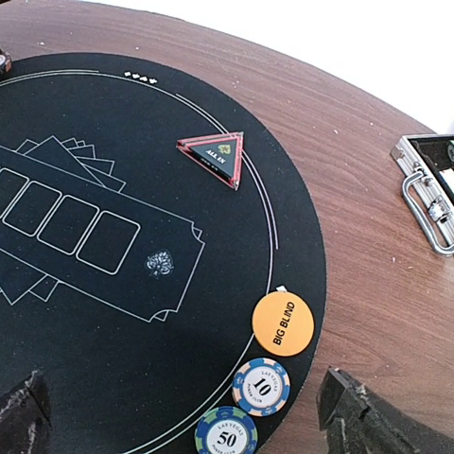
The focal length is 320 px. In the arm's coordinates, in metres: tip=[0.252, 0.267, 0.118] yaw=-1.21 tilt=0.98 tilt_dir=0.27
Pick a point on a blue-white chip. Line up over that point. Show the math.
Blue-white chip: pixel (260, 383)
Going straight down, the gripper lands at: (166, 401)
Offset right in the image ≈ 0.061 m
Offset up in the image ≈ 0.009 m
Image right, in the arm's axes = (cos(yaw), sin(yaw)) = (cos(-1.21), sin(-1.21)) = (0.353, -0.936)
Image up, in the arm's axes = (-sin(yaw), cos(yaw)) = (0.936, 0.353)
Move = offset right × image right + offset up × image up = 0.061 × (0.353, -0.936) + 0.009 × (0.936, 0.353) = (0.030, -0.054) m
Goal = tip + move = (0.252, 0.267) + (0.030, -0.054) = (0.282, 0.213) m
Length of the move = √(0.030² + (-0.054)²) = 0.062 m
Already lined up (within 0.02 m)? 0.062 ≥ 0.02, so no
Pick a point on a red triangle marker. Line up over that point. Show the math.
Red triangle marker: pixel (218, 153)
Going straight down, the gripper lands at: (166, 401)
Offset right in the image ≈ 0.045 m
Offset up in the image ≈ 0.204 m
Image right, in the arm's axes = (cos(yaw), sin(yaw)) = (cos(-1.21), sin(-1.21)) = (0.353, -0.936)
Image up, in the arm's axes = (-sin(yaw), cos(yaw)) = (0.936, 0.353)
Move = offset right × image right + offset up × image up = 0.045 × (0.353, -0.936) + 0.204 × (0.936, 0.353) = (0.207, 0.030) m
Goal = tip + move = (0.252, 0.267) + (0.207, 0.030) = (0.459, 0.297) m
Length of the move = √(0.207² + 0.030²) = 0.209 m
Already lined up (within 0.02 m)? 0.209 ≥ 0.02, so no
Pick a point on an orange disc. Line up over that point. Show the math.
Orange disc: pixel (284, 322)
Going straight down, the gripper lands at: (166, 401)
Offset right in the image ≈ 0.084 m
Offset up in the image ≈ 0.052 m
Image right, in the arm's axes = (cos(yaw), sin(yaw)) = (cos(-1.21), sin(-1.21)) = (0.353, -0.936)
Image up, in the arm's axes = (-sin(yaw), cos(yaw)) = (0.936, 0.353)
Move = offset right × image right + offset up × image up = 0.084 × (0.353, -0.936) + 0.052 × (0.936, 0.353) = (0.078, -0.060) m
Goal = tip + move = (0.252, 0.267) + (0.078, -0.060) = (0.330, 0.207) m
Length of the move = √(0.078² + (-0.060)²) = 0.098 m
Already lined up (within 0.02 m)? 0.098 ≥ 0.02, so no
